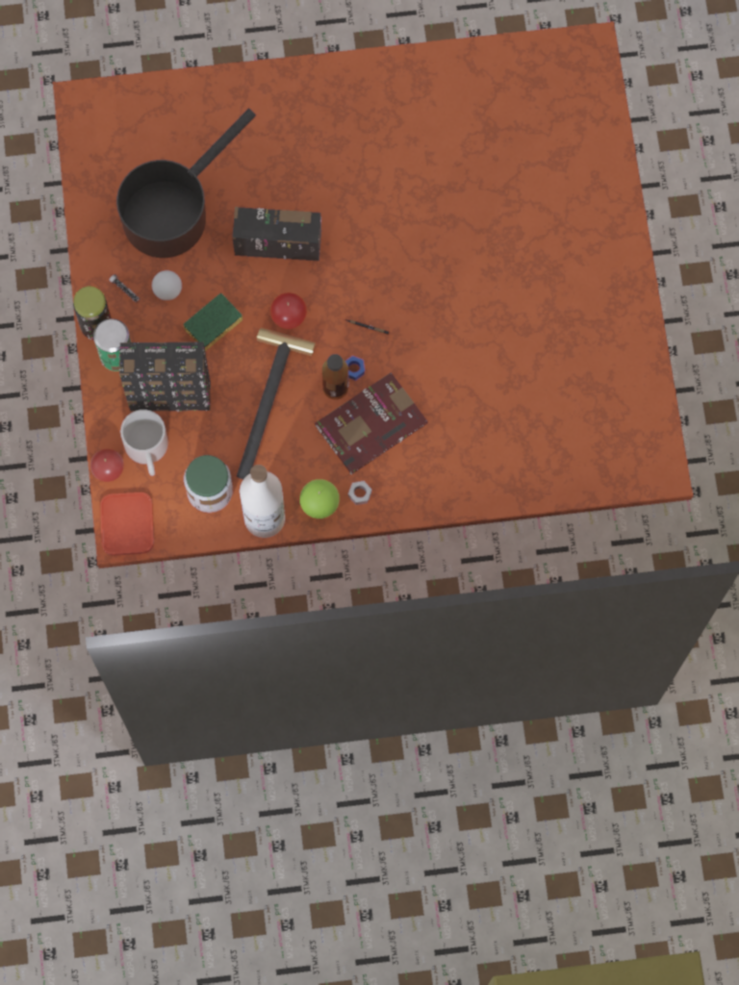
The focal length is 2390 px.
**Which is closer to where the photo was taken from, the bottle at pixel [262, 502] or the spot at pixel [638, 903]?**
The bottle at pixel [262, 502].

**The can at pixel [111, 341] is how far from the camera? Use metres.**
4.51 metres.

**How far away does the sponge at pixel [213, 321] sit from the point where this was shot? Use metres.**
4.62 metres.

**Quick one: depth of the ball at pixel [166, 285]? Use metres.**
4.61 metres.

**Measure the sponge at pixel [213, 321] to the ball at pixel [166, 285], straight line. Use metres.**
0.11 metres.

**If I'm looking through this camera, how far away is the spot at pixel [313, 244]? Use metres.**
4.60 metres.

